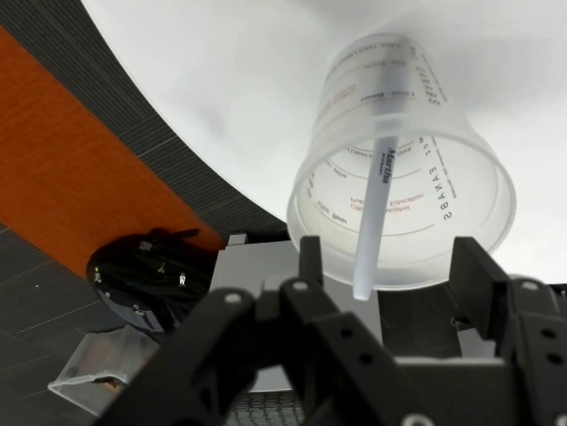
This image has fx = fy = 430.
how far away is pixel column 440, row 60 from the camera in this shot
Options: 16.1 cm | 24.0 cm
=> 24.0 cm
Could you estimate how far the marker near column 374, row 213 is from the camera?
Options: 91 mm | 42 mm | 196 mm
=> 196 mm
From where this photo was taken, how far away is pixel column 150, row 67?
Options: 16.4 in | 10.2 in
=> 10.2 in
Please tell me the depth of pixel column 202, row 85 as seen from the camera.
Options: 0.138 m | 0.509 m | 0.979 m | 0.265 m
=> 0.265 m
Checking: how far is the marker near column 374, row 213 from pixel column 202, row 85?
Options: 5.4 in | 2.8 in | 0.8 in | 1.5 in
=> 5.4 in
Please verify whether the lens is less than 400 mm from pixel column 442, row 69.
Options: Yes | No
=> Yes
